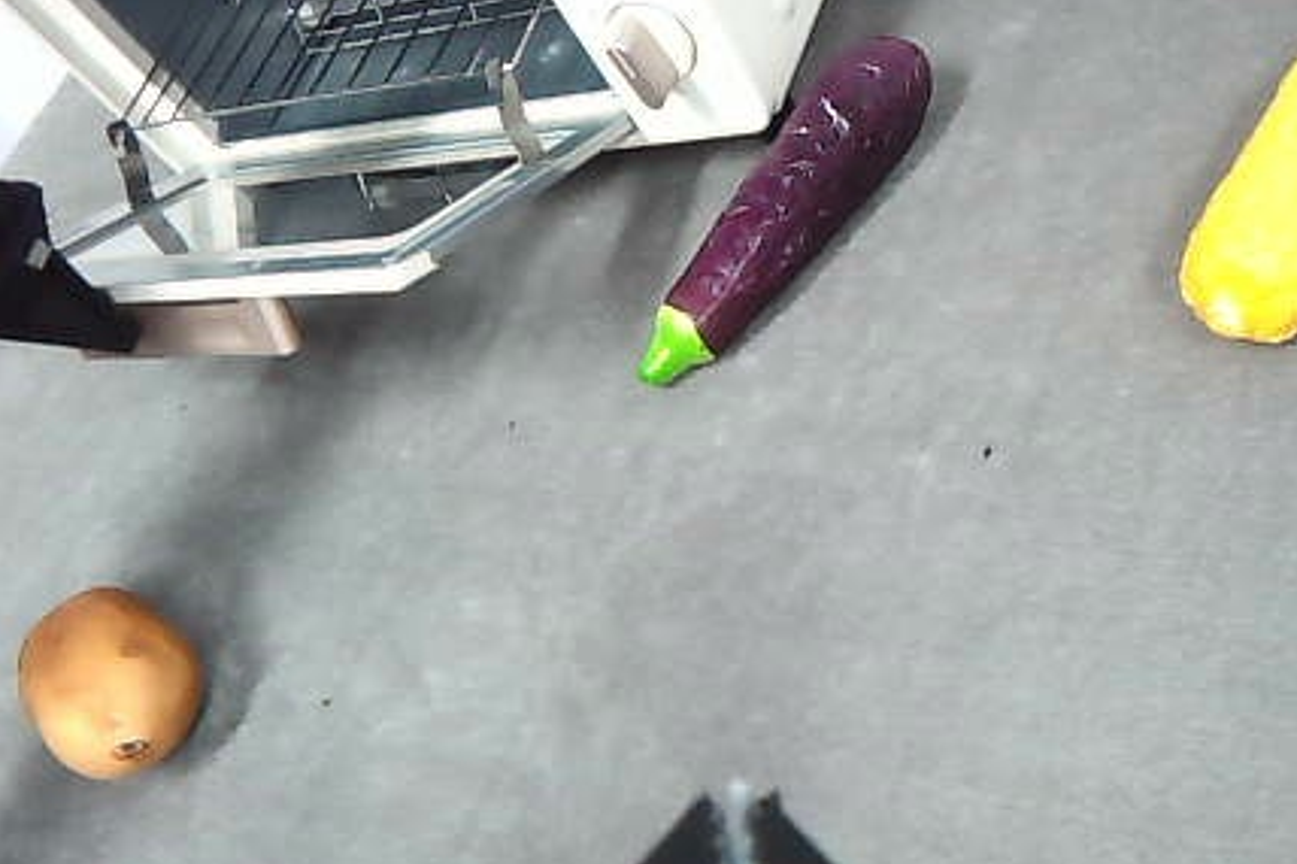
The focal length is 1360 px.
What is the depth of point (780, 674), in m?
0.46
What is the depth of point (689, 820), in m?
0.12
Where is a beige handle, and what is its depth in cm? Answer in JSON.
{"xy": [210, 328], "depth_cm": 54.9}
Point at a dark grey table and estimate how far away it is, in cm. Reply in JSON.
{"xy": [1025, 629], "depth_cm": 42.4}
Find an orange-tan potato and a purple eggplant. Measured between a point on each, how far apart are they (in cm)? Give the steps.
Orange-tan potato: pixel (110, 686), depth: about 52.3 cm
Purple eggplant: pixel (783, 204), depth: about 52.5 cm
Difference across the image: about 31.6 cm
Depth difference = 52.5 - 52.3 = 0.2 cm
Total distance = sqrt(difference across the image^2 + depth difference^2) = sqrt(31.6^2 + 0.2^2) = 31.6 cm
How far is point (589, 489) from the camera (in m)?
0.54
